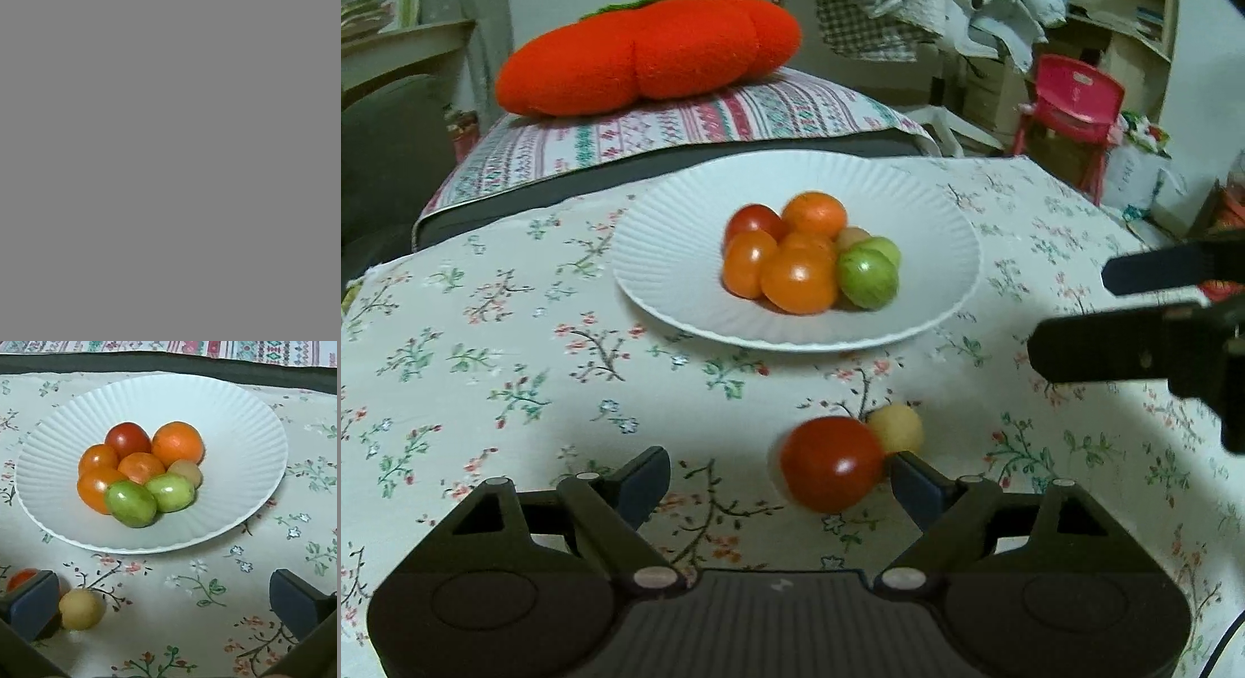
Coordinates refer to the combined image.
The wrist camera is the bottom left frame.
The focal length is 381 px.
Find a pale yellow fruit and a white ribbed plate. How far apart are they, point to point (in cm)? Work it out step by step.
Pale yellow fruit: pixel (81, 609), depth ≈ 21.4 cm
White ribbed plate: pixel (234, 441), depth ≈ 30.4 cm
Offset across the image ≈ 15.3 cm
Depth offset = 30.4 − 21.4 = 9.0 cm
Distance = √(offset across the image² + depth offset²) = √(15.3² + 9.0²) = 17.8 cm
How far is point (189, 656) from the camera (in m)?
0.20
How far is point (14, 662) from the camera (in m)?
0.06
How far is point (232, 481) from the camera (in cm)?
26.7
